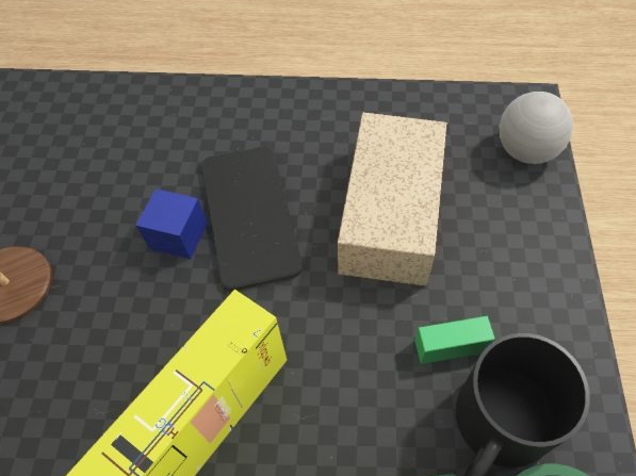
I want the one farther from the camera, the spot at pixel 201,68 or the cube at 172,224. spot at pixel 201,68
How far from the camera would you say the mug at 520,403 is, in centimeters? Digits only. 47
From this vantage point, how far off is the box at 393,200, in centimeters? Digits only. 51
